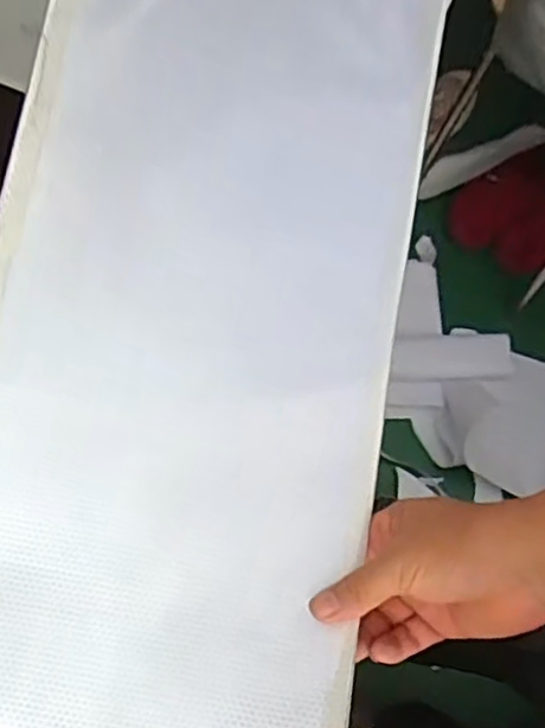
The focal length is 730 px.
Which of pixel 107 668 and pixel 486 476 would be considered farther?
pixel 486 476

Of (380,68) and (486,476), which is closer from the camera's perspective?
(380,68)

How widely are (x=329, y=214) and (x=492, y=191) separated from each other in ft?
3.86

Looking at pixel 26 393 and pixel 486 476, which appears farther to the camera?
pixel 486 476

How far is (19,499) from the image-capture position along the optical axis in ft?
1.41

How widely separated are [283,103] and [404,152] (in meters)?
0.10

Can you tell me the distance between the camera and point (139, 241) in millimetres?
544

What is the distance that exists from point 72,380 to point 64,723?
212 mm

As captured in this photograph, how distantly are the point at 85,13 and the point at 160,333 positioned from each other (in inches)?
9.51

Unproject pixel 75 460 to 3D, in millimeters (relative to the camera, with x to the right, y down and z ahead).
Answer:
(-123, 62, 446)

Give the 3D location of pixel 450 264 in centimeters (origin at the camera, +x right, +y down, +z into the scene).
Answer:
(36.1, -17.5, 164.1)

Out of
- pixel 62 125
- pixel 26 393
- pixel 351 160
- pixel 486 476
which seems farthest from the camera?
pixel 486 476

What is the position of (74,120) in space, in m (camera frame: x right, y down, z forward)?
(-0.140, -0.158, 0.560)

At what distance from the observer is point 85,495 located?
0.44 meters

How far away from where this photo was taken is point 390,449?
4.679ft

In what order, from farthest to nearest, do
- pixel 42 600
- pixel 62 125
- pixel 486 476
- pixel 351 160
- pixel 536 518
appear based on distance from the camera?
1. pixel 486 476
2. pixel 351 160
3. pixel 62 125
4. pixel 42 600
5. pixel 536 518

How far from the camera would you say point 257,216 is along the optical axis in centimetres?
58.3

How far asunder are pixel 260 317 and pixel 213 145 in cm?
14.9

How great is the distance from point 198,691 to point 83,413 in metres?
0.19

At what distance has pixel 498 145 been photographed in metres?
1.74

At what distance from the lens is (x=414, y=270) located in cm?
158.2

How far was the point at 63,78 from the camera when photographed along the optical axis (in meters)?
0.57

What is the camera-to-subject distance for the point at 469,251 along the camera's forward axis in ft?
5.49
